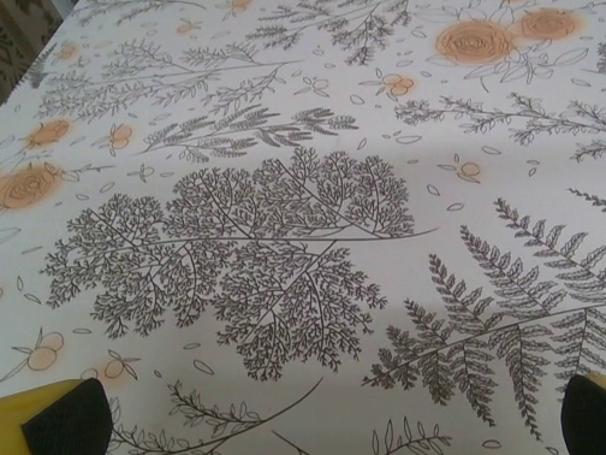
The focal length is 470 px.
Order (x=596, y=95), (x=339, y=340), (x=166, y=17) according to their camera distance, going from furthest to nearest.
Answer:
(x=166, y=17), (x=596, y=95), (x=339, y=340)

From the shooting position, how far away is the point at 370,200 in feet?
0.638

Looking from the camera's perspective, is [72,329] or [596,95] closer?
[72,329]

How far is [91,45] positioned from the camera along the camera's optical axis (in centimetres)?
31.3

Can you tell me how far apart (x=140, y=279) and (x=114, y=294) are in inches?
0.43

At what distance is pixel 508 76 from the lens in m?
0.226

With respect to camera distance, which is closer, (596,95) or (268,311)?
(268,311)

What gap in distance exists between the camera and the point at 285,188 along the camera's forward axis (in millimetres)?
207

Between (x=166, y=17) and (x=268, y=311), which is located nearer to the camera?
(x=268, y=311)

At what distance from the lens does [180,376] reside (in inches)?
6.43

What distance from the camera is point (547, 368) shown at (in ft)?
0.467

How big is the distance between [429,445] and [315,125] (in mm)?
150

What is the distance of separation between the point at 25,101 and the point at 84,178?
9.3cm

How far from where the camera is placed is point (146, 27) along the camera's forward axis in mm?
316

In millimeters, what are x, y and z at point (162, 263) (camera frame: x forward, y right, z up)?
(194, -57, -14)

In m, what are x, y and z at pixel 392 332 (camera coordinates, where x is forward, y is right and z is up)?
(0.159, 0.031, -0.036)

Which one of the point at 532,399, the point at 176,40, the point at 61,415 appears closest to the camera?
the point at 61,415

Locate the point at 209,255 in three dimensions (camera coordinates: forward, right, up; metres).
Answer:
(0.192, -0.038, -0.011)

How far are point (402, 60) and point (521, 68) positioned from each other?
2.36 inches

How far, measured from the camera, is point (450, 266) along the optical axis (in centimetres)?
16.9

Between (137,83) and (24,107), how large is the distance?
6.9 cm

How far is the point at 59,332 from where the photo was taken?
0.599 feet

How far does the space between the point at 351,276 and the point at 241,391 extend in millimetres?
56
